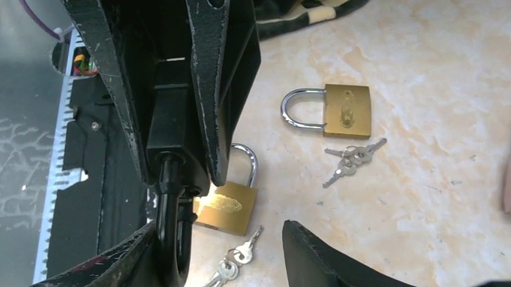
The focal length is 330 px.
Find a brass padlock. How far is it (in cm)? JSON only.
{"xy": [348, 103], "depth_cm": 36.8}
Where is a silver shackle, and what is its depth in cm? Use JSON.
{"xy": [242, 147], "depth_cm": 36.8}
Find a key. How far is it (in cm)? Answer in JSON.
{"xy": [229, 270], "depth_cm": 32.0}
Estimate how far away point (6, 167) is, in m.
0.378
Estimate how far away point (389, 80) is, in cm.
39.3
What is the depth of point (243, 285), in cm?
31.6
